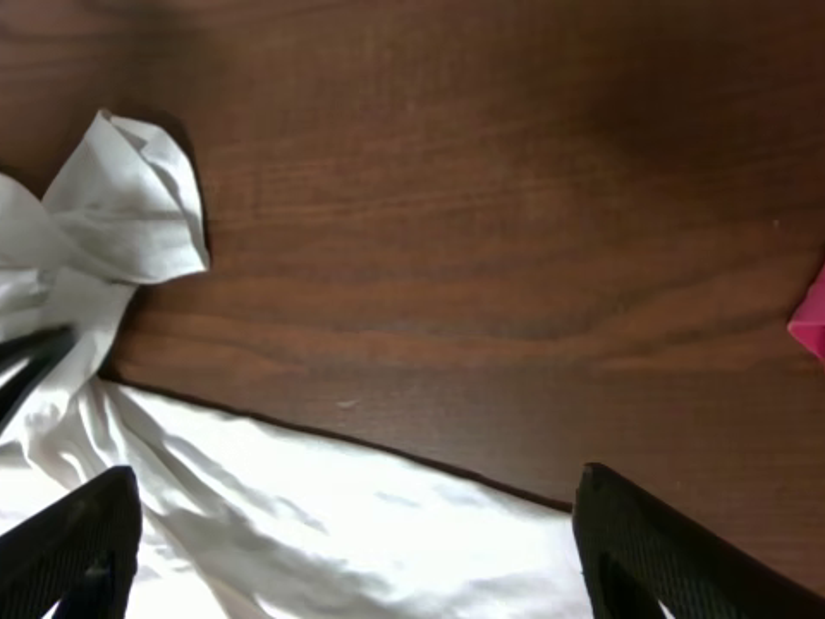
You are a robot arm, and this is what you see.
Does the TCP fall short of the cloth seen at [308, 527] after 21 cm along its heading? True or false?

false

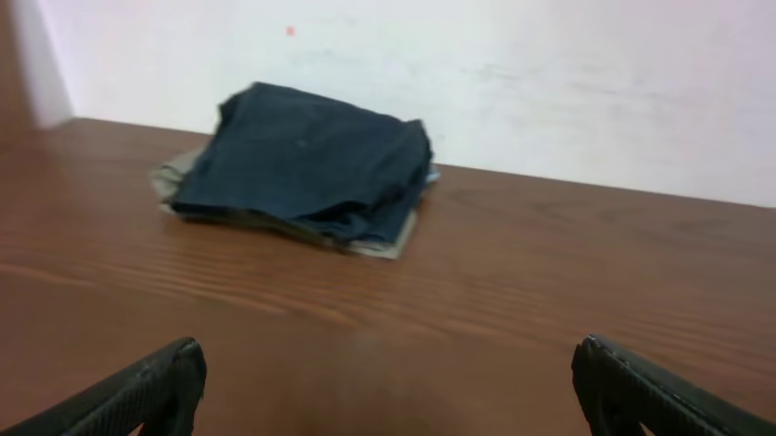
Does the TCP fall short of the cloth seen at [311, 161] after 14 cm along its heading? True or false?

true

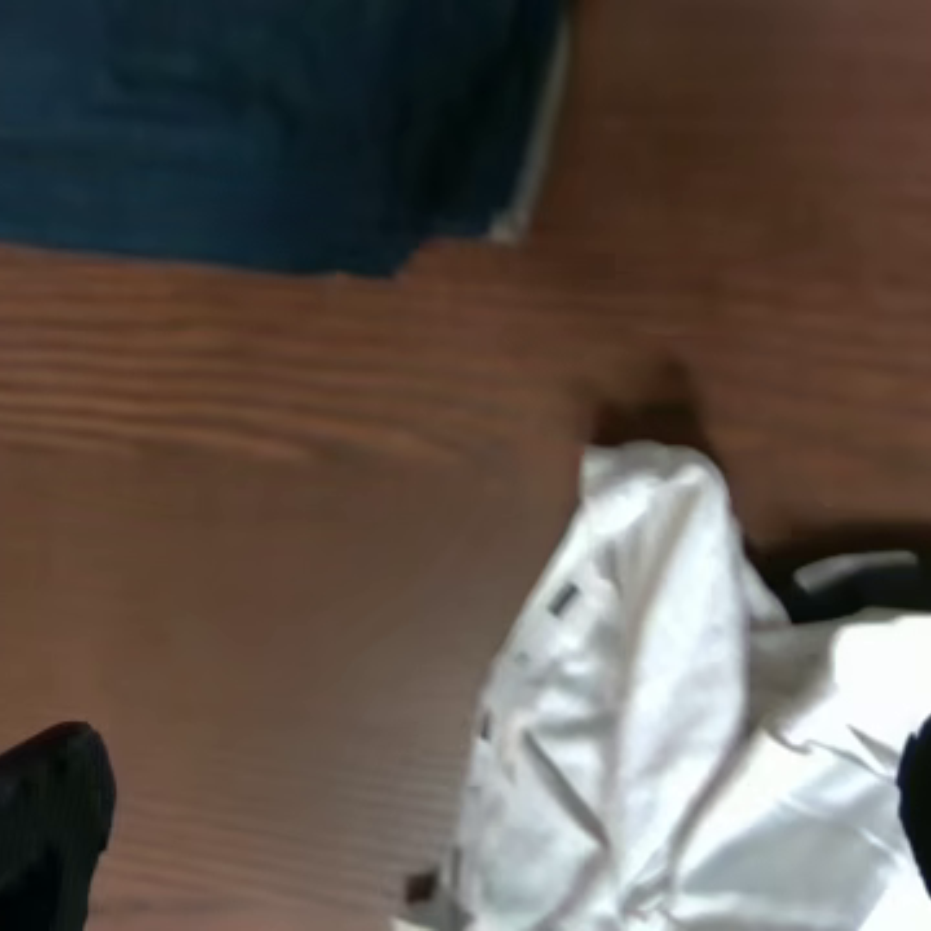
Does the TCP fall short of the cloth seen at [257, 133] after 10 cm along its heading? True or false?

true

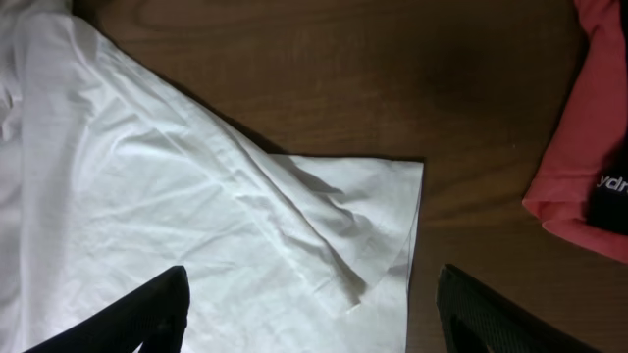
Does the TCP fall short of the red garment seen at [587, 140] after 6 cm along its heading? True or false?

true

